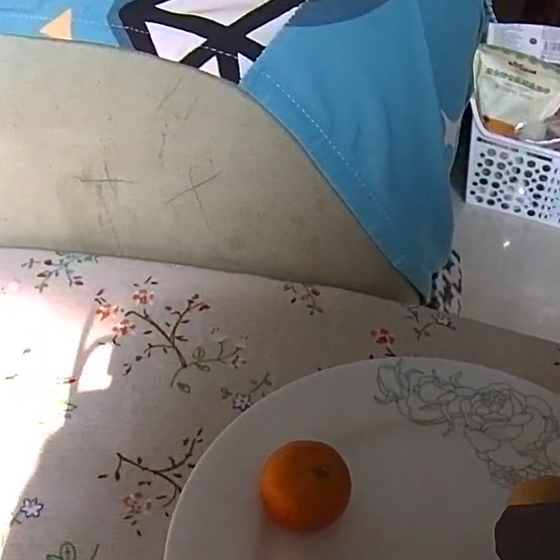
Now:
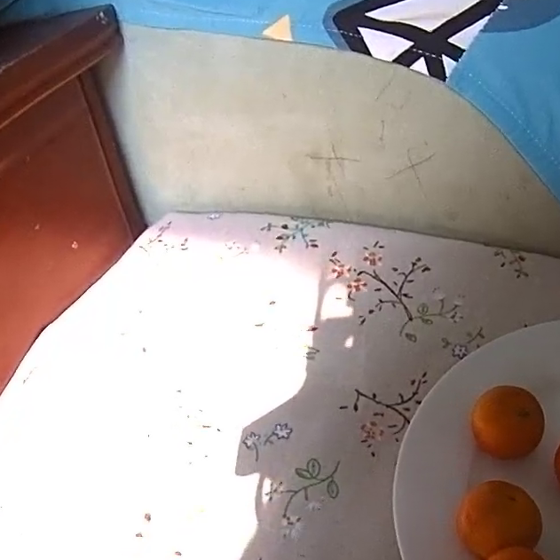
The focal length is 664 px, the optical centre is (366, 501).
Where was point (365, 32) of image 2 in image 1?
[153, 27]
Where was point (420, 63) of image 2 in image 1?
[211, 63]
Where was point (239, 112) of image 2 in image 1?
[6, 127]
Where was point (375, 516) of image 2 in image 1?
out of view
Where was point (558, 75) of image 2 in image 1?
[371, 76]
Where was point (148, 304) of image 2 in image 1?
out of view
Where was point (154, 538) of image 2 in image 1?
out of view
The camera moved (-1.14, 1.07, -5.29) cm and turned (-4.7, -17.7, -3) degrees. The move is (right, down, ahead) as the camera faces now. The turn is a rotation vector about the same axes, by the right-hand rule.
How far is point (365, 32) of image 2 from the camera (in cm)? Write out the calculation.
In image 1: (153, 27)
Lens distortion: too large to triangulate
Depth by eye ~ 27.2 cm
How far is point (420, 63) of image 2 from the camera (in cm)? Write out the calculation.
In image 1: (211, 63)
Lens distortion: too large to triangulate
Depth by eye ~ 27.6 cm
